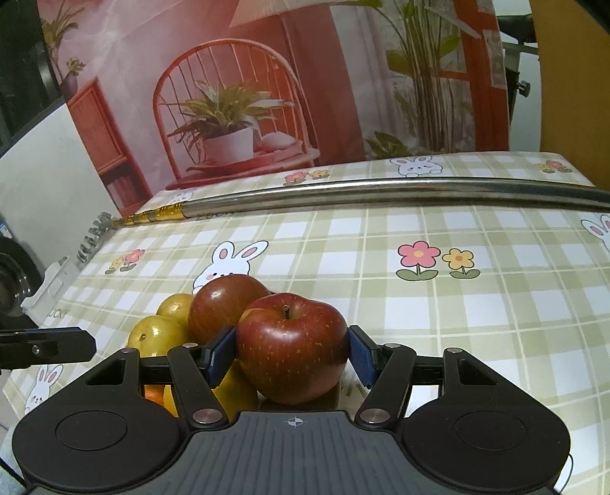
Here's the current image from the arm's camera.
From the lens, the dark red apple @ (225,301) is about 18.5cm away.
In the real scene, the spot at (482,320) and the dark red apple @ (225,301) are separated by 19.0cm, point to point.
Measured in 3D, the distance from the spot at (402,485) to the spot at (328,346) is 8.9cm.
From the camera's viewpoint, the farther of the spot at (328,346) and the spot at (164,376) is the spot at (328,346).
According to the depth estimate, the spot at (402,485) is 3.5cm from the camera.
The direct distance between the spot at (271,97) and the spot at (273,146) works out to 13.0cm.
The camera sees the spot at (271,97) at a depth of 58.4cm.
